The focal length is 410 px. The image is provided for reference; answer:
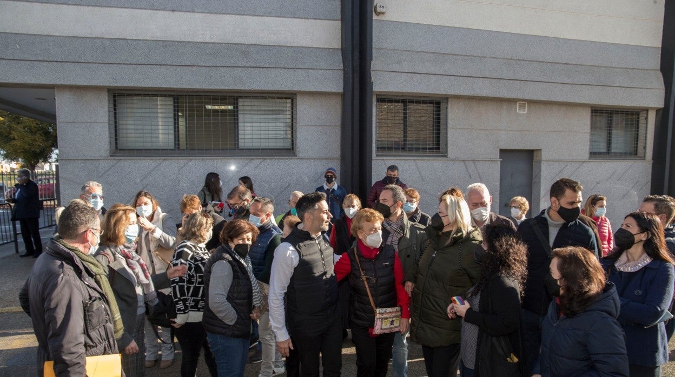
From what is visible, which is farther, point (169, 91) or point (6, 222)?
point (6, 222)

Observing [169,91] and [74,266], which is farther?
[169,91]

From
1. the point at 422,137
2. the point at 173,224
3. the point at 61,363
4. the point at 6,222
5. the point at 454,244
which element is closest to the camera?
the point at 61,363

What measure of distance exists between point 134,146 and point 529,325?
292 inches

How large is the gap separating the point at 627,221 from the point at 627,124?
9.41m

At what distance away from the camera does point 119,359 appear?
2.72 metres

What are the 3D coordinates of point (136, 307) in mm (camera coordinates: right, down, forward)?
(-1627, 959, 3309)

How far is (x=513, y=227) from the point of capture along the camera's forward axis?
9.97ft

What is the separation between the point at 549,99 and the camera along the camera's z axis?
9312 mm

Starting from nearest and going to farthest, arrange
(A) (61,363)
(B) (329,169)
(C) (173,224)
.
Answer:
(A) (61,363) → (C) (173,224) → (B) (329,169)

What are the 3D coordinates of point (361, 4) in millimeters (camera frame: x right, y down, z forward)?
(477, -3660, 8117)

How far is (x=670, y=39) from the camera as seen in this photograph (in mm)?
10102

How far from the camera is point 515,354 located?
2828 millimetres

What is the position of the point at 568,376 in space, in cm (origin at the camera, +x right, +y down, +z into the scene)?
(138, 113, 245)

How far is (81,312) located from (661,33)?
13.3 meters

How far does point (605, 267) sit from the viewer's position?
10.7 ft

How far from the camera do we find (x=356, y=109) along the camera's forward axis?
323 inches

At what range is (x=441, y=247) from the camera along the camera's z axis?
3.31 metres

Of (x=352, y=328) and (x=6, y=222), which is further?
(x=6, y=222)

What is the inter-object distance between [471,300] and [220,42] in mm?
6805

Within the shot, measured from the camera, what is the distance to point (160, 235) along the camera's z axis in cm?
446

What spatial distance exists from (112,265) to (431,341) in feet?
8.40

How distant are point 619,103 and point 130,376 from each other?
11.3m
